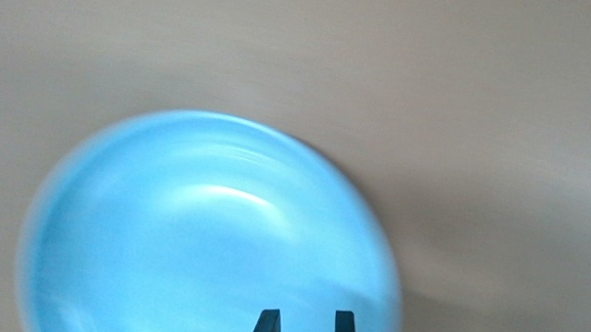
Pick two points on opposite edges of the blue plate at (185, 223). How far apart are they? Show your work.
Actual span ≈ 18.8 cm
Edges: (20, 273), (374, 218)
Span in pixels = √((374 − 20)² + (273 − 218)²) = 358 px
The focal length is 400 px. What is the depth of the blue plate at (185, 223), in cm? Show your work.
Distance from the camera = focal length × actual span / span in pixels = 400 × 18.8 / 358 = 21.0 cm
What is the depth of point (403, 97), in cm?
20.5
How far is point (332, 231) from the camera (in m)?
0.205
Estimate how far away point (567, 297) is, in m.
0.212
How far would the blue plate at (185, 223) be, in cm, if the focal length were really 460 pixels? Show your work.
Distance from the camera = focal length × actual span / span in pixels = 460 × 18.8 / 358 = 24.2 cm
